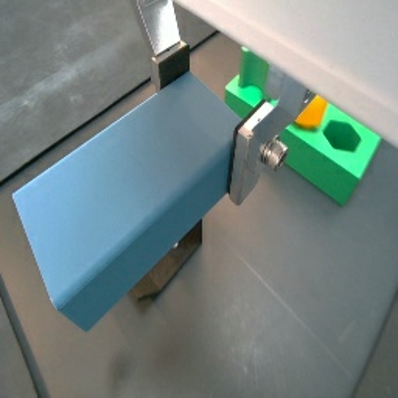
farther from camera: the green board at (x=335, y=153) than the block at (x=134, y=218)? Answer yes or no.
Yes.
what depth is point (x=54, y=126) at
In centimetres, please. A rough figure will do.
43 cm.
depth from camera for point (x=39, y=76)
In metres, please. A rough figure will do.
0.42 m.
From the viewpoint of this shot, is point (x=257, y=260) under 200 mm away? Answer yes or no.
No.
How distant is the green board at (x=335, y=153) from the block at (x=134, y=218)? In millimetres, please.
328 mm.
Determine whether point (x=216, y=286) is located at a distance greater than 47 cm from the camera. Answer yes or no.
No.
